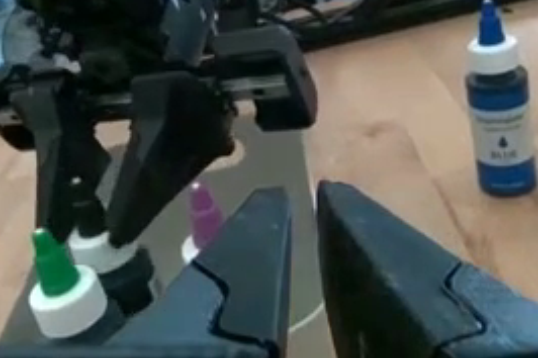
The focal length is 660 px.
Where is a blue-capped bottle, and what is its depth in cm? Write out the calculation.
Pixel: (498, 75)
Endpoints: (487, 1), (510, 195)
Size in pixels = √((510 - 487)² + (195 - 1)²) = 195 px
Actual size ≈ 11.9 cm
Distance from the camera = focal length × actual size / size in pixels = 660 × 11.9 / 195 = 40.3 cm
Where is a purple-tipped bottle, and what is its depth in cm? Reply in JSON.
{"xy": [205, 213], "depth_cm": 28.5}
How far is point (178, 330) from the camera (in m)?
0.061
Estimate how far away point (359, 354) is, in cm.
8.2
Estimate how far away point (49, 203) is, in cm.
29.4
